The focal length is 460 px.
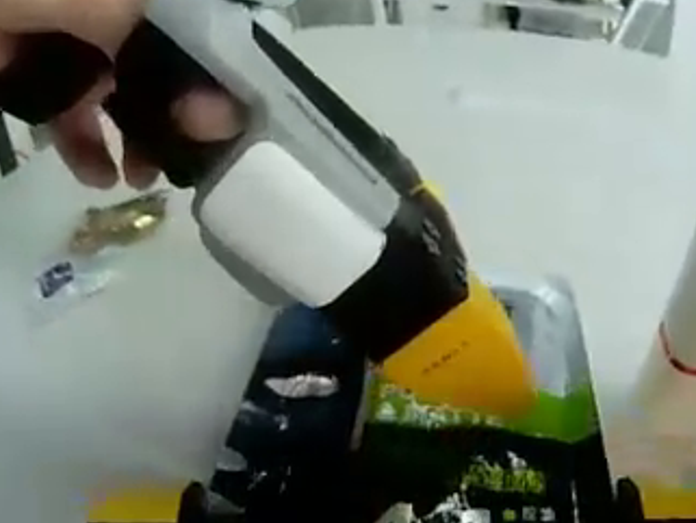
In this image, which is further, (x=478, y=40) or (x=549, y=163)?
(x=478, y=40)

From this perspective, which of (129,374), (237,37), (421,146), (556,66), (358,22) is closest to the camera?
(237,37)

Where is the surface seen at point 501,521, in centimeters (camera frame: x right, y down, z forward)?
(3.1, 5.6, 8.3)

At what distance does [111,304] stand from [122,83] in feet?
0.478

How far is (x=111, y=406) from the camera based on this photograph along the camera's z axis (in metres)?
0.151

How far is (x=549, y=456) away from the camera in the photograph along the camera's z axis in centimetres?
9.4

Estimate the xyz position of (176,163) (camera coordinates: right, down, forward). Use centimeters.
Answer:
(-3.6, -2.0, 8.9)

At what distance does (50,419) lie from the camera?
14.7 centimetres

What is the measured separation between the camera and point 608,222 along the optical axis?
0.719 feet

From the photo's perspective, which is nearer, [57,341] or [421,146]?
[57,341]

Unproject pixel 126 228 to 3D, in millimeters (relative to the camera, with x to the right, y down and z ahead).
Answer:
(-135, -21, 256)

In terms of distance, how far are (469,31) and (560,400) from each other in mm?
869

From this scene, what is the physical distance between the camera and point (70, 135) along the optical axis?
0.116 m

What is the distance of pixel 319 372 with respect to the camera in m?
0.126

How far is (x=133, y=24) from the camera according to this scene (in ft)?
0.251

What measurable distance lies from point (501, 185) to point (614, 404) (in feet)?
0.532

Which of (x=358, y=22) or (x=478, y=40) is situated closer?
(x=478, y=40)

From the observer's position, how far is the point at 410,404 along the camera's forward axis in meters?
0.112

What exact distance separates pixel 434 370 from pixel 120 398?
0.124m

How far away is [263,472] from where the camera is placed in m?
0.102

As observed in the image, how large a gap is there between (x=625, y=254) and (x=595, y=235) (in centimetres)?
2.0

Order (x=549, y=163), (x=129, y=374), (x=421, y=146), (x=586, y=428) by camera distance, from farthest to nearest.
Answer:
1. (x=421, y=146)
2. (x=549, y=163)
3. (x=129, y=374)
4. (x=586, y=428)

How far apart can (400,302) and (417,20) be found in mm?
2312
